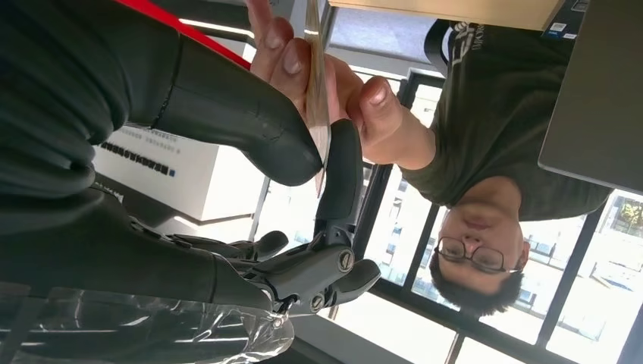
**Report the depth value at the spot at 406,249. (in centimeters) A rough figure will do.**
I'd say 318 centimeters.

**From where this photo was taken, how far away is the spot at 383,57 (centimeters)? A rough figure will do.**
Close to 334 centimeters.

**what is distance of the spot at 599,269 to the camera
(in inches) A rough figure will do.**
Approximately 104 inches.

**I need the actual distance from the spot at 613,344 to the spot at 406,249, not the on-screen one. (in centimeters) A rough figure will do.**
174 centimeters

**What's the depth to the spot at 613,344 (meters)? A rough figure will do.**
About 2.59 meters.

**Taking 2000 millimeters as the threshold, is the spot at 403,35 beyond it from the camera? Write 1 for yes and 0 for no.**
1

